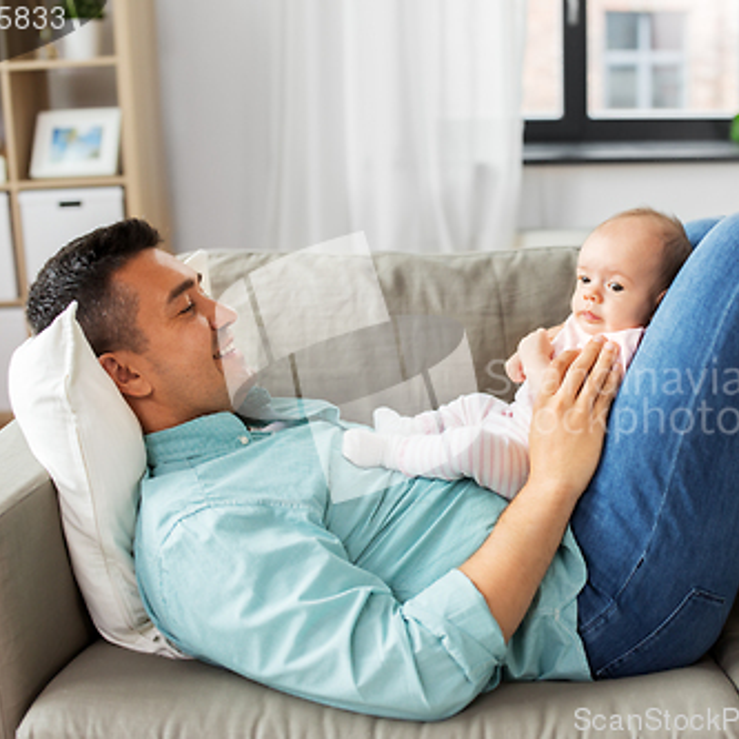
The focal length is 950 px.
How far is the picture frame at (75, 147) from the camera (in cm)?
298.4
